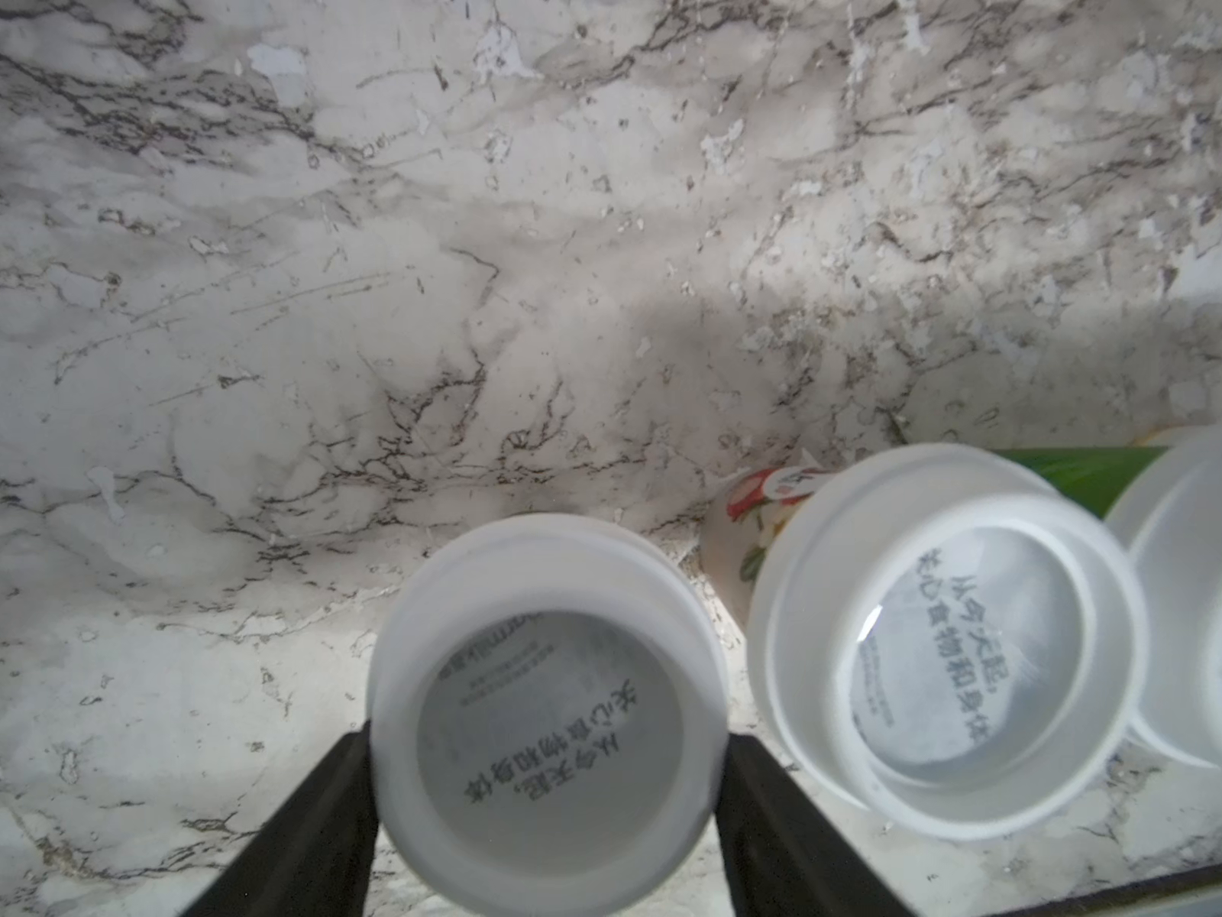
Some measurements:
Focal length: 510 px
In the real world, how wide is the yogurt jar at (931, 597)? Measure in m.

Maybe 0.07 metres.

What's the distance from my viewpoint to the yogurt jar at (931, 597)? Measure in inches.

I'd estimate 4 inches.

